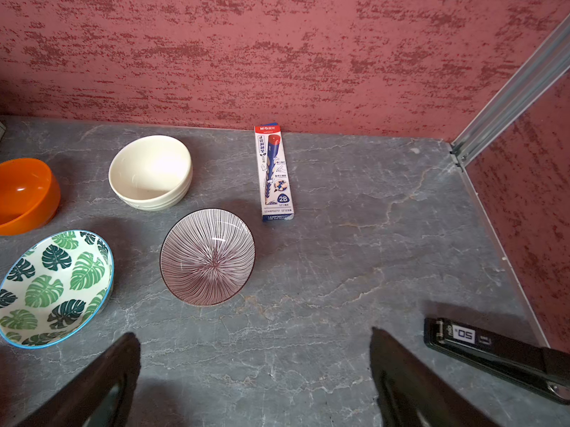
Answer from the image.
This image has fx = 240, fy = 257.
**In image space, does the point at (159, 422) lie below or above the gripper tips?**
below

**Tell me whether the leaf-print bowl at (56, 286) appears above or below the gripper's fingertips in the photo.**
above

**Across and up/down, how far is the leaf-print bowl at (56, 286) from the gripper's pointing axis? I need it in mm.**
left: 252 millimeters, down: 133 millimeters

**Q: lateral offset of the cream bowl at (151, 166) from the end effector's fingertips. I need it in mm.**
left: 162 millimeters

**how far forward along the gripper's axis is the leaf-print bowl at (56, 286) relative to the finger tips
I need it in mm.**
approximately 169 millimeters

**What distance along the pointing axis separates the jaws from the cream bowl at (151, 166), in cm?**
approximately 31.0 centimeters

